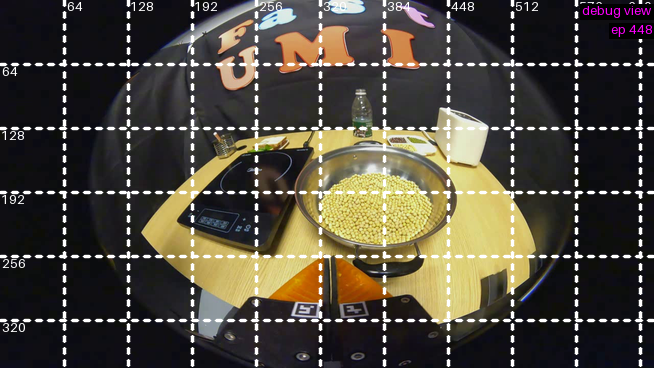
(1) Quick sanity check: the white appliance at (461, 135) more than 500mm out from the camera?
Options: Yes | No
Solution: No
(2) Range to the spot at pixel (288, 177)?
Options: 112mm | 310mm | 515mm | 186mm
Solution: 310mm
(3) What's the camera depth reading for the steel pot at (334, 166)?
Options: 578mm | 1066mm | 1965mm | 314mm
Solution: 314mm
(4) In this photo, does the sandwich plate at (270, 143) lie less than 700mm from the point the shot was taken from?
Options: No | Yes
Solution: Yes
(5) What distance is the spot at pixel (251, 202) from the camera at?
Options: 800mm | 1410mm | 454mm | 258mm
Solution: 258mm
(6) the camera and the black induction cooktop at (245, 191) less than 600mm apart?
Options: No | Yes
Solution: Yes
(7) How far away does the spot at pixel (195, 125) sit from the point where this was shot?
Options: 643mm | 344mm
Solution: 643mm
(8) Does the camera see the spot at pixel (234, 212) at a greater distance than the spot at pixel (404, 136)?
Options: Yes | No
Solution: No
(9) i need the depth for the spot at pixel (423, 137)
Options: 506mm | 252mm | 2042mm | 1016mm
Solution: 506mm
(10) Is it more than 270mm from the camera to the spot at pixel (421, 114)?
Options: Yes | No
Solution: Yes
